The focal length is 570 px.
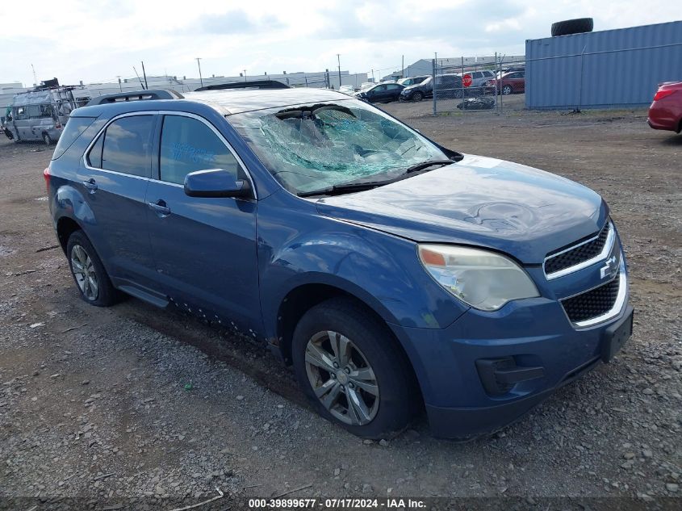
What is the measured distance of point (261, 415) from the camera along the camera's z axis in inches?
132

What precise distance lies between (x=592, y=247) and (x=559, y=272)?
356 mm

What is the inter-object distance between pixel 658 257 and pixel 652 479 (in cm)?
304

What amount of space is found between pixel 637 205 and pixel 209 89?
5109 millimetres

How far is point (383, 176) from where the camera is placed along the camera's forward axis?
3.50 m

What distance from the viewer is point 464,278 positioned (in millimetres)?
2523

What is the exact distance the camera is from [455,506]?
2543 millimetres

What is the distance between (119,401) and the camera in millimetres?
3654

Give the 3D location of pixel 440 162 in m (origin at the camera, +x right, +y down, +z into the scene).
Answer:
(0.68, -0.64, 3.89)

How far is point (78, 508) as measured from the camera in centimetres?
276

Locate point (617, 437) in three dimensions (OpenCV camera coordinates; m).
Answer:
(1.39, 0.91, 2.86)

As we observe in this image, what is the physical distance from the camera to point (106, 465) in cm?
305

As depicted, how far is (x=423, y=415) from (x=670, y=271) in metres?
2.86

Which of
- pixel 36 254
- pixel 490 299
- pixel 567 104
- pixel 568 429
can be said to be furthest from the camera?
pixel 567 104

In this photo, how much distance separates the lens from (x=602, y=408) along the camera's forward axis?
3078 mm

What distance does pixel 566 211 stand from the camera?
2.94m

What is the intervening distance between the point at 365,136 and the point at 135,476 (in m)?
2.54

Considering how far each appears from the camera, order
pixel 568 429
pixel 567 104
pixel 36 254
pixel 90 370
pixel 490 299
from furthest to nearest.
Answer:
pixel 567 104, pixel 36 254, pixel 90 370, pixel 568 429, pixel 490 299

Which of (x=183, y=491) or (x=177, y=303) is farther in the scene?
(x=177, y=303)

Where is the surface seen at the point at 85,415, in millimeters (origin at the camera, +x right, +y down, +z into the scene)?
(-1592, 994, 3533)

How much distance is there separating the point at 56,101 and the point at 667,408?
24.8 meters

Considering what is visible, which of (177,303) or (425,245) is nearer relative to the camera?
(425,245)

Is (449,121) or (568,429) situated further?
(449,121)
